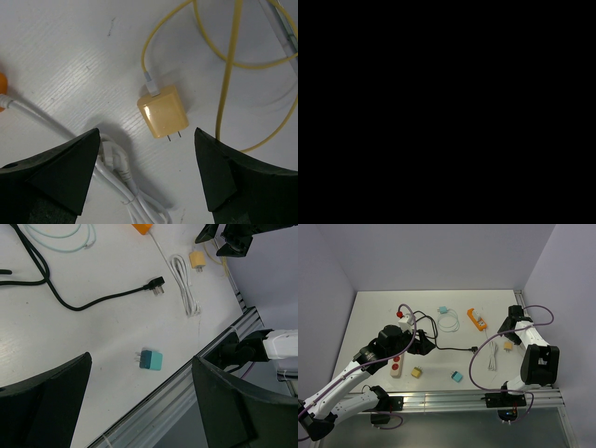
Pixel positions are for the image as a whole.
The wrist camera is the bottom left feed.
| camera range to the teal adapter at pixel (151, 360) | 40.6 cm. |
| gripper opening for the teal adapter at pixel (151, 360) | 5.0 cm. |
